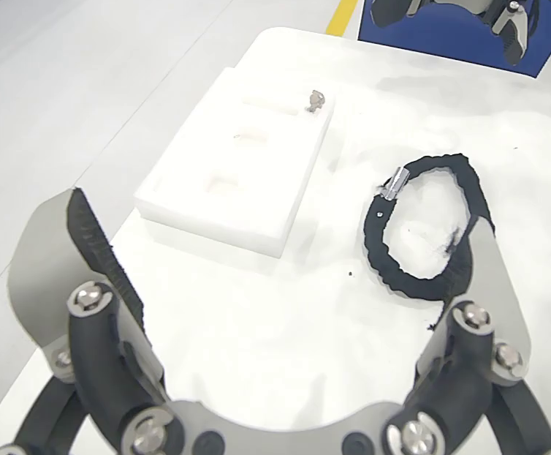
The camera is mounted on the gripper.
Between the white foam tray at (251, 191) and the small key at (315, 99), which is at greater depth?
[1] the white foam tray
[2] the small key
[2]
